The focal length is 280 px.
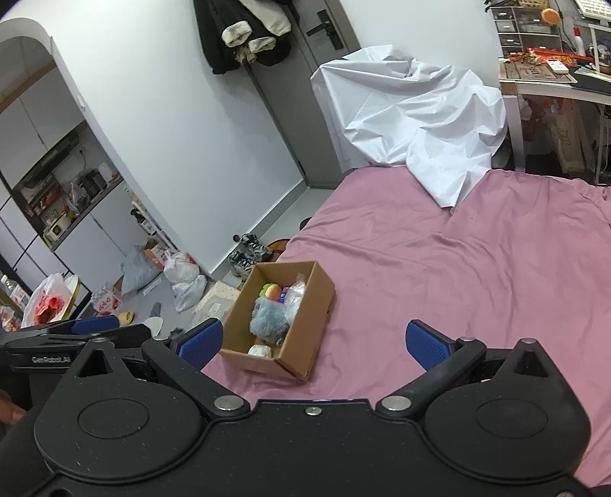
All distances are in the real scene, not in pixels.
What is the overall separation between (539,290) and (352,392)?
0.325 m

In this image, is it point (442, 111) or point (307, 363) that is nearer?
point (307, 363)

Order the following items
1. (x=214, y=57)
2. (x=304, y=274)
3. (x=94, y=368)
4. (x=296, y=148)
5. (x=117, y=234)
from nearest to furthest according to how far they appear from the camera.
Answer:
(x=94, y=368), (x=304, y=274), (x=214, y=57), (x=296, y=148), (x=117, y=234)

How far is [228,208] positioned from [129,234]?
1.223m

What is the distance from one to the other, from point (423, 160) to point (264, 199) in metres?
1.155

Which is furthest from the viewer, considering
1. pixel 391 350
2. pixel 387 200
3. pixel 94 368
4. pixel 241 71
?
pixel 241 71

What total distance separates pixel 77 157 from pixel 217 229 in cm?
191.6

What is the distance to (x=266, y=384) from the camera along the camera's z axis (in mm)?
455

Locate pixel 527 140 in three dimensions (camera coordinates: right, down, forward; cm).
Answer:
(63.4, -33.1, 61.4)

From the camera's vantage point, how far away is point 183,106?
1.191 m

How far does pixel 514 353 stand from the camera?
70 millimetres

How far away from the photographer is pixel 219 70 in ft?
3.886

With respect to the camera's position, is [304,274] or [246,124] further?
[246,124]

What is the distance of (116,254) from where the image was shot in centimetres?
201.9

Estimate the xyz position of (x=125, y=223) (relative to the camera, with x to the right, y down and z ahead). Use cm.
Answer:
(-157.6, -24.4, 202.3)

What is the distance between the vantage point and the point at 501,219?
0.451 m

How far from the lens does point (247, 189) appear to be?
1.582 meters

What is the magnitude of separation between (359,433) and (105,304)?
7.932ft

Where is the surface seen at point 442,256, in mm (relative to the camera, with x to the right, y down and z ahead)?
(232, 6, 477)

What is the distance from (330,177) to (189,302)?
1.093 meters

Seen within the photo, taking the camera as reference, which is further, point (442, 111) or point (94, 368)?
point (442, 111)

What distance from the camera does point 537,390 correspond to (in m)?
0.049

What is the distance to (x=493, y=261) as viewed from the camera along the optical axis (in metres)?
0.411
